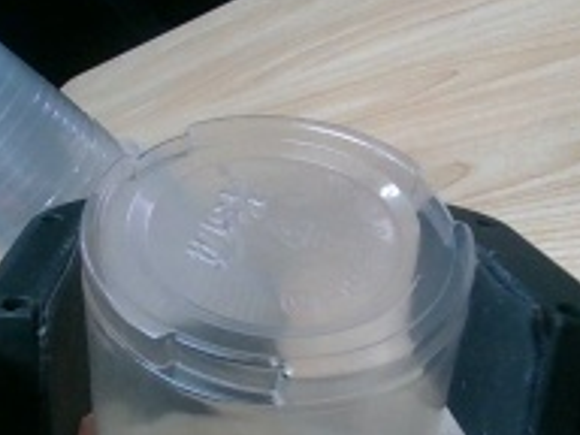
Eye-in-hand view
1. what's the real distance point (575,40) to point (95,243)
approx. 10.0 in
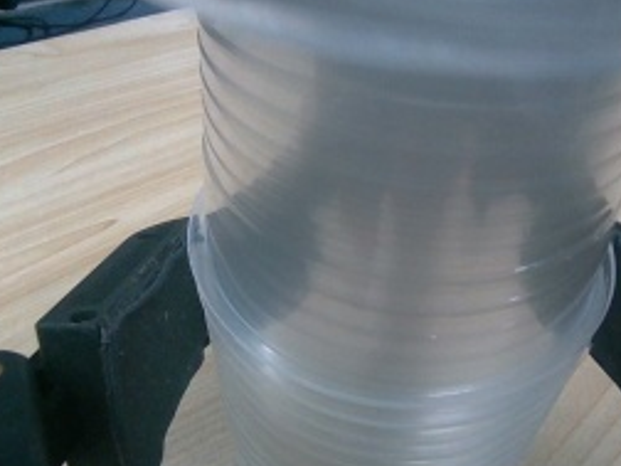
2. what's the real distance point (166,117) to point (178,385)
approx. 8.9 in
